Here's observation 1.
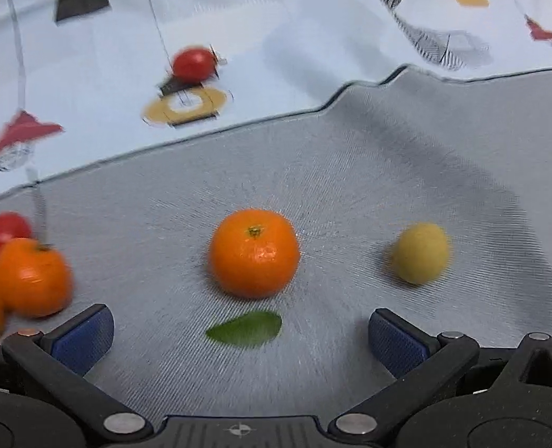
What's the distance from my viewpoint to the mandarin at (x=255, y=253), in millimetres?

157

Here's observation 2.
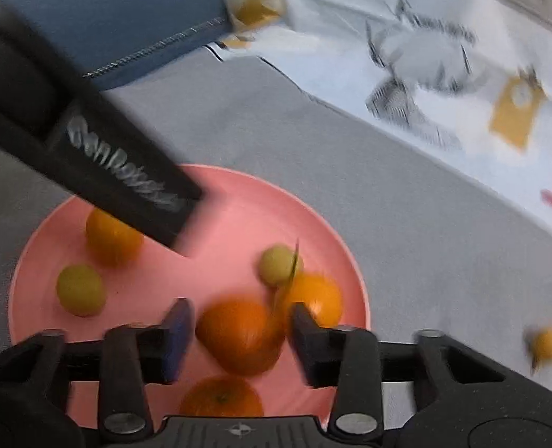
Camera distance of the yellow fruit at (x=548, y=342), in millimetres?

233

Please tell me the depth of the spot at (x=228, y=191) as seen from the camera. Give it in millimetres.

270

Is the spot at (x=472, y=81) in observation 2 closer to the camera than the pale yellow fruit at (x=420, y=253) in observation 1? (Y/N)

N.

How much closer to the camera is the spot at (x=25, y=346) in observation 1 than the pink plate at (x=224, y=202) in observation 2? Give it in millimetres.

192

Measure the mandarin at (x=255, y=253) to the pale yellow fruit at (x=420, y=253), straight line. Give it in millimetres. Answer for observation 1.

71

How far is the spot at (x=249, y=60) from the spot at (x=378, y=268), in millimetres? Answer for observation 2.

290

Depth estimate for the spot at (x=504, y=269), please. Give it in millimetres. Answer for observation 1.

164

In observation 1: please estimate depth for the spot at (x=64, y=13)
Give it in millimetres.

302

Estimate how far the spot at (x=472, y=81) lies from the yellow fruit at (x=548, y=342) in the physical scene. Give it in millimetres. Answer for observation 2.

357

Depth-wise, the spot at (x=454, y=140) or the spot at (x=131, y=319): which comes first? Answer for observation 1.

spot at (x=131, y=319)

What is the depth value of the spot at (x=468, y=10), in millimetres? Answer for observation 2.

418

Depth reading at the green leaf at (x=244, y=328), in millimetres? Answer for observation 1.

158

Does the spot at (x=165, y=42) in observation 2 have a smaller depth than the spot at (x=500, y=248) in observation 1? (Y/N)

N.

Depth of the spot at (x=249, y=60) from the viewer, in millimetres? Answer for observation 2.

433

